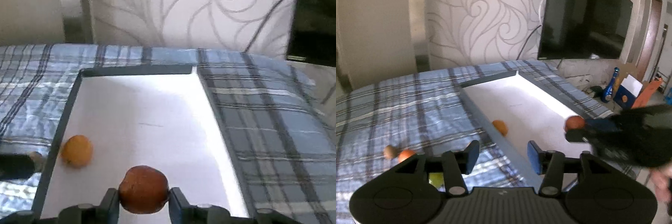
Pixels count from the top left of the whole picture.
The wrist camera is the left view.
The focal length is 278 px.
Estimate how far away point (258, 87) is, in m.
0.415
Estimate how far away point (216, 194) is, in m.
0.258
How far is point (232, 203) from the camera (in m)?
0.240
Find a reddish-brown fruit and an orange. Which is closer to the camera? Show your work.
Reddish-brown fruit: at (143, 189), depth ~ 13.5 cm
Orange: at (78, 150), depth ~ 28.1 cm
Compare the depths: 13.5 < 28.1
Closer to the camera: reddish-brown fruit
